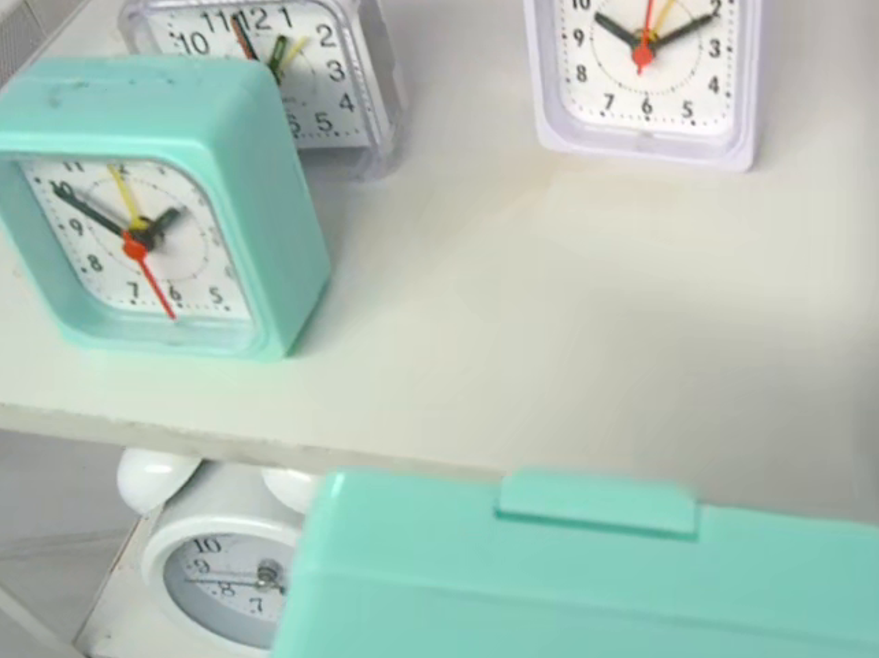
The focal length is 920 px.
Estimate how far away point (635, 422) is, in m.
0.20
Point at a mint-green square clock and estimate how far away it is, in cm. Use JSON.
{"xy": [137, 170], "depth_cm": 18.7}
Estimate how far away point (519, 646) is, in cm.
8.0
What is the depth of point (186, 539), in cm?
29.4
